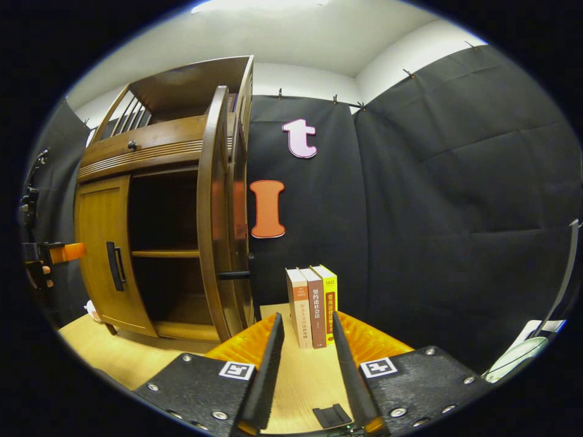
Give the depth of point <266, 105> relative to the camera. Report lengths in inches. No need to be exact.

42 in from the camera.

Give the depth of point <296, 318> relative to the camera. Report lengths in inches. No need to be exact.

20 in from the camera.

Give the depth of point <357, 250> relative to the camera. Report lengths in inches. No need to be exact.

41 in from the camera.

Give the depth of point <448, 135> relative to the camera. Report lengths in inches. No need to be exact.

21 in from the camera.

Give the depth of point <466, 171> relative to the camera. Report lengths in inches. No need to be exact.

20 in from the camera.

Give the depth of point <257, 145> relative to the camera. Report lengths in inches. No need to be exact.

40 in from the camera.

